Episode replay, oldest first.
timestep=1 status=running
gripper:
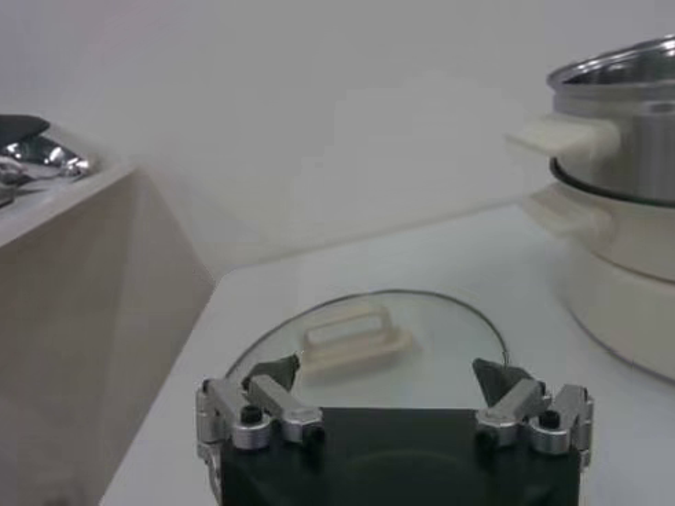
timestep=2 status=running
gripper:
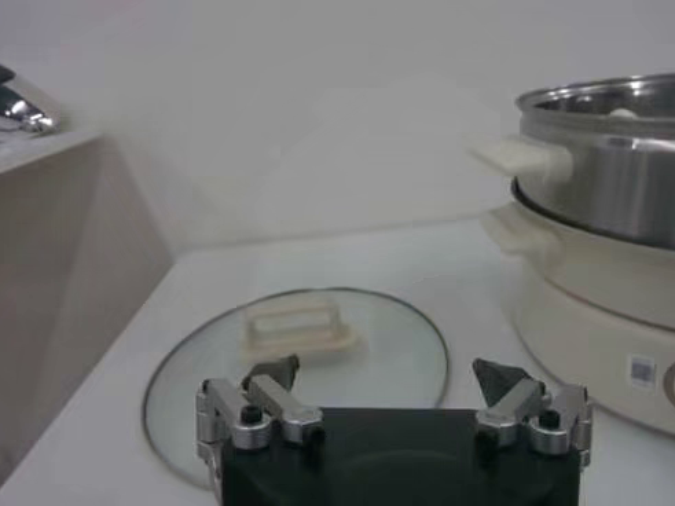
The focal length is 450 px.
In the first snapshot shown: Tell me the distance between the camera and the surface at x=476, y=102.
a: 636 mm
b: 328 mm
a: 636 mm

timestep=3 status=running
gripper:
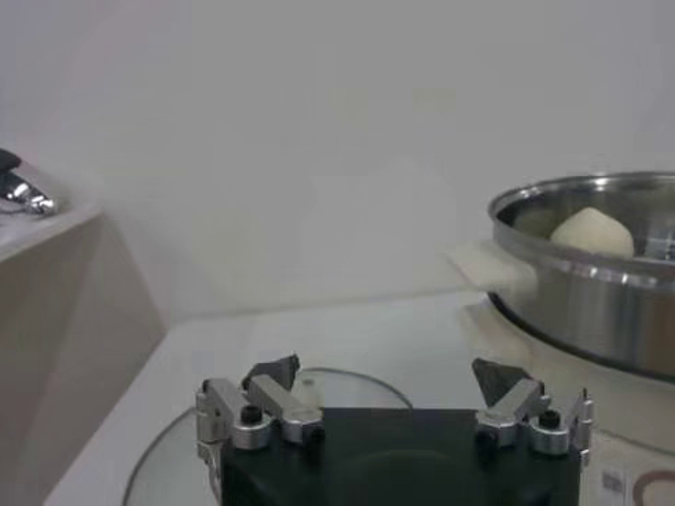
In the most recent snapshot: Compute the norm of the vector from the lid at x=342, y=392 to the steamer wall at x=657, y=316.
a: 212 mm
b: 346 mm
b: 346 mm

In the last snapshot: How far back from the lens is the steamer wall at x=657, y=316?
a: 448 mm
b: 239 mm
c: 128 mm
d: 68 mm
b: 239 mm

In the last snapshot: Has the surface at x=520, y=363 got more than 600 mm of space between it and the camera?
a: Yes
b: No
b: No

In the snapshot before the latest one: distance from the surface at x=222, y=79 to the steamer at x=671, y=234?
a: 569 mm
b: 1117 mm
a: 569 mm

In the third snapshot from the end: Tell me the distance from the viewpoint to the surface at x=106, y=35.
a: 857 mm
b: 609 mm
b: 609 mm

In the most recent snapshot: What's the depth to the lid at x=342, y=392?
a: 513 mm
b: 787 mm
a: 513 mm

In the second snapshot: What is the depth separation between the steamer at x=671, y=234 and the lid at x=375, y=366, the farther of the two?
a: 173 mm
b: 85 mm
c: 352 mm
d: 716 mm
a: 173 mm

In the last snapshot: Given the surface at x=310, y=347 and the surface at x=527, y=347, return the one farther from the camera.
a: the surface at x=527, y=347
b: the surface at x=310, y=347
b: the surface at x=310, y=347

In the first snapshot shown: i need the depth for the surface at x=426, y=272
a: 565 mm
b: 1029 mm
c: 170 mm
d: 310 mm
a: 565 mm

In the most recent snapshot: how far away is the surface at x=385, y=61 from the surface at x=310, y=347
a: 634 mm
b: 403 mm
b: 403 mm

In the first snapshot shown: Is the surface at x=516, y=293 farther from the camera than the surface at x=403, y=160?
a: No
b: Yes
a: No

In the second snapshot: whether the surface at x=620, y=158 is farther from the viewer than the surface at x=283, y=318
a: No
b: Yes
a: No

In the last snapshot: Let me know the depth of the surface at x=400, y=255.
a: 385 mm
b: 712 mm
b: 712 mm

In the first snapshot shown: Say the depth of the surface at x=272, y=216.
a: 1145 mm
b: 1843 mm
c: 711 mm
c: 711 mm

